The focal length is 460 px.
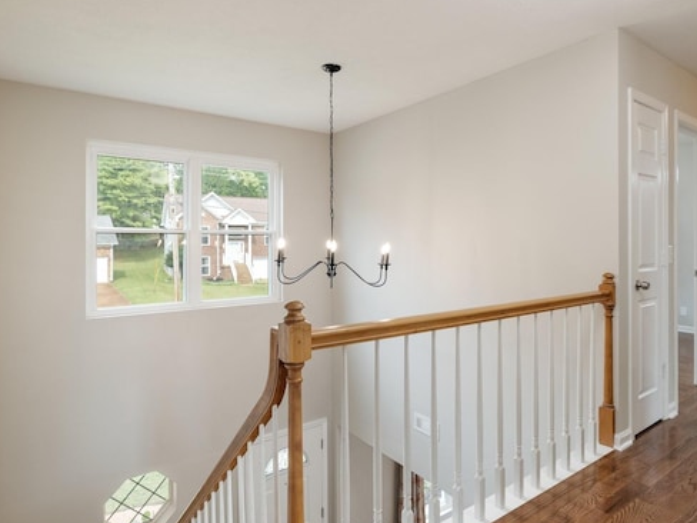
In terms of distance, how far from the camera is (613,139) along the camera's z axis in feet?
8.42

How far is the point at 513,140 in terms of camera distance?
3142 mm

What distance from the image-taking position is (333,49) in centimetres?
287

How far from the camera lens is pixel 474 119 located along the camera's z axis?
11.2ft

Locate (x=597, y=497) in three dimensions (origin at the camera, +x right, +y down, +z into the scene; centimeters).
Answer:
(115, 109, 212)

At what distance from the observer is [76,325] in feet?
12.2

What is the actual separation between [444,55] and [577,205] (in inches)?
49.9

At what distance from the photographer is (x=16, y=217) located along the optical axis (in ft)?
11.4

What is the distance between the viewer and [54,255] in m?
3.63

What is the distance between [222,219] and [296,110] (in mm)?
1265

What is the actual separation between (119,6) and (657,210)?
11.0ft

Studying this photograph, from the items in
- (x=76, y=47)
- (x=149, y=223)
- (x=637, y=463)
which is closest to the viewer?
(x=637, y=463)

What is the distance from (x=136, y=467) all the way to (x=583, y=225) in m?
3.96

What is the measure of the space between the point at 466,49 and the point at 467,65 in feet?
0.85

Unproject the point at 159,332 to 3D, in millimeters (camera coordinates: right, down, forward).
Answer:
(-1652, 616, 4089)

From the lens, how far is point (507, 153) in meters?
3.18

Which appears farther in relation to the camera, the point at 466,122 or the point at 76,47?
the point at 466,122

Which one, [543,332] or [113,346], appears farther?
[113,346]

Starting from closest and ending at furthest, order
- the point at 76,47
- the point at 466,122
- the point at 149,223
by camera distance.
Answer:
the point at 76,47, the point at 466,122, the point at 149,223

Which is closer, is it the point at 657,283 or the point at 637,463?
the point at 637,463

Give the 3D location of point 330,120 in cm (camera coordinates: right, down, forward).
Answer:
(-17, -135, 439)

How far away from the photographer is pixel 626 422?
105 inches

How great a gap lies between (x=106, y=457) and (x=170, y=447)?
50 cm
